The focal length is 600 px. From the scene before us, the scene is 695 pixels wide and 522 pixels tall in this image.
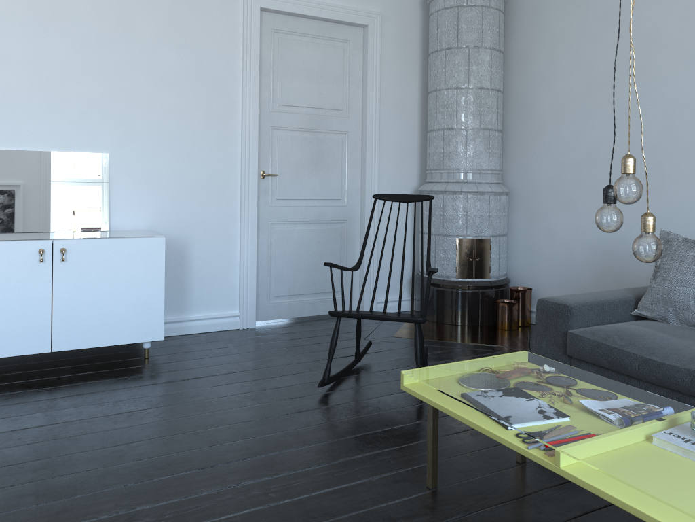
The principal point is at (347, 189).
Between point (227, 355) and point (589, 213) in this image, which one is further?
point (589, 213)

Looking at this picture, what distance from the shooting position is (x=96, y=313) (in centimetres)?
337

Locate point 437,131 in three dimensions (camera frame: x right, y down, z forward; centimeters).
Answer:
(71, -46, 475)

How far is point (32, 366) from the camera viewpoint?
3.40 m

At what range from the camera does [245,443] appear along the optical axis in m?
2.42

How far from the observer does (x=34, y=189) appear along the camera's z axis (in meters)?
3.68

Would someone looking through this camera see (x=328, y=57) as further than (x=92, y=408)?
Yes

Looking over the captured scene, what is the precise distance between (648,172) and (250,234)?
2730 millimetres

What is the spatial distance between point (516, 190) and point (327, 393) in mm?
2553

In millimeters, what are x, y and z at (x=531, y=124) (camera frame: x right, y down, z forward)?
(1451, -516, 4707)

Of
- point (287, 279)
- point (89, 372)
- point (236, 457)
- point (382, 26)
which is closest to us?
point (236, 457)

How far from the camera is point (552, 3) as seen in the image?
14.9 feet

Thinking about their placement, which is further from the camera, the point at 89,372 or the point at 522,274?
the point at 522,274

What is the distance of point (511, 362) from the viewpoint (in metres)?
9.99

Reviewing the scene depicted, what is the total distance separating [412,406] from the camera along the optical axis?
286 cm

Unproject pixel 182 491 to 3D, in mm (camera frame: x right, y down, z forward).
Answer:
(-565, 1029, 2044)

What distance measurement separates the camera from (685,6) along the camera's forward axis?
3633mm

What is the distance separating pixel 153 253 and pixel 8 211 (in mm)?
938

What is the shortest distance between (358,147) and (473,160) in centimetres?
93

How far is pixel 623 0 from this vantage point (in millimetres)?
4005

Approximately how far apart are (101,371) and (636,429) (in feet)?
29.0

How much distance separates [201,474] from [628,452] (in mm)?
9069

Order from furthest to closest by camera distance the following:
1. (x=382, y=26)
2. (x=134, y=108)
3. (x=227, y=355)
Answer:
(x=382, y=26)
(x=134, y=108)
(x=227, y=355)
